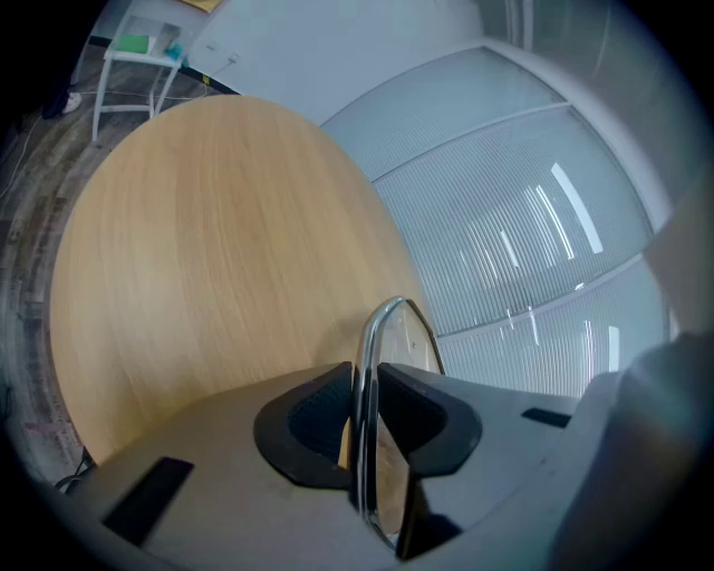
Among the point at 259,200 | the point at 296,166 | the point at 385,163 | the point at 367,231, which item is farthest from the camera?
the point at 385,163

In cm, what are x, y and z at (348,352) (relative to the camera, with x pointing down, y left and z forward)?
(8.0, 1.3, 18.8)

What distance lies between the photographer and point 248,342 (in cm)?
10.0

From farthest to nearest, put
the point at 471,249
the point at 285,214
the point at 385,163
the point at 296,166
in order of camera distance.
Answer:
the point at 385,163 > the point at 471,249 > the point at 296,166 > the point at 285,214

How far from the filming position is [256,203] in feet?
0.46

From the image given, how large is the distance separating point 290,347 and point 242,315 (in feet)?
0.15

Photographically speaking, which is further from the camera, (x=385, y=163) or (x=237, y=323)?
(x=385, y=163)

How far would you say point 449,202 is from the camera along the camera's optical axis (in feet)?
2.64

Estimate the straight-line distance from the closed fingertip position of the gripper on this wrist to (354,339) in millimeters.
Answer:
98

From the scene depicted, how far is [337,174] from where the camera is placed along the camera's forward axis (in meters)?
0.36

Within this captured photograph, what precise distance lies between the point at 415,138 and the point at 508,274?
3.315 ft

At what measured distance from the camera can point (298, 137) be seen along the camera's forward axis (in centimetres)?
25.6

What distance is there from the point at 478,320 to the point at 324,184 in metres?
0.87

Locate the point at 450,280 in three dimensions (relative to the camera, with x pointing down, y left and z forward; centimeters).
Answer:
(-2.0, -46.6, 80.6)

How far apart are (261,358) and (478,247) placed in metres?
0.95

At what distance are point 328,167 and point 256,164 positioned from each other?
21.8cm

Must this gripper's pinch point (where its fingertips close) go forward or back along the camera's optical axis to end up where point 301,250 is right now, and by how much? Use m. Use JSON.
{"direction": "forward", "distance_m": 0.069}

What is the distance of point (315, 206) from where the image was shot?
0.754ft

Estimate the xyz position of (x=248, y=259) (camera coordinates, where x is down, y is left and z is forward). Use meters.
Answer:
(-0.020, 0.089, 0.120)

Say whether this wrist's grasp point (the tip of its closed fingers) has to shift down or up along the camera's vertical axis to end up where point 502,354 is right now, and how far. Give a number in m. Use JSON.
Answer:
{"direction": "down", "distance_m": 0.295}

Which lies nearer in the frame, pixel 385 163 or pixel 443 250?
pixel 443 250

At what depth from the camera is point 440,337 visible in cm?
81.6

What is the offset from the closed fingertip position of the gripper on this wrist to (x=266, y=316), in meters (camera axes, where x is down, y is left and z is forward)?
(-0.029, 0.080, 0.009)

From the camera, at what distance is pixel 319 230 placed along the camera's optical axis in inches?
8.71

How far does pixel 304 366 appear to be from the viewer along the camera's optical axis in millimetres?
131

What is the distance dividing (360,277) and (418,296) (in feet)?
1.50

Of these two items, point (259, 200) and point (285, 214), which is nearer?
point (259, 200)
